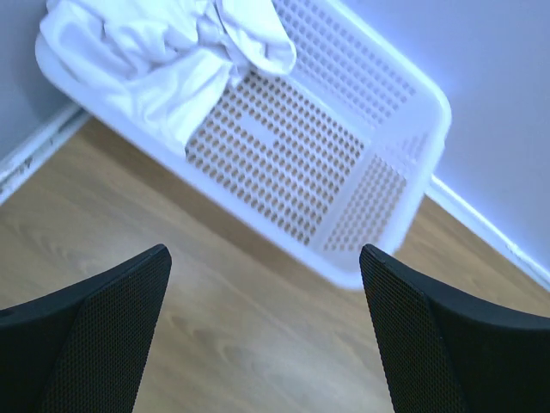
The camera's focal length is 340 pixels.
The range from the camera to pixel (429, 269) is 17.6 inches.
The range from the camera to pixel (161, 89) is 13.6 inches.
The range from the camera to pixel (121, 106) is 11.6 inches.
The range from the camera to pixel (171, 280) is 13.6 inches.
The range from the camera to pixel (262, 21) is 14.5 inches.
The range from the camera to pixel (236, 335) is 13.9 inches.
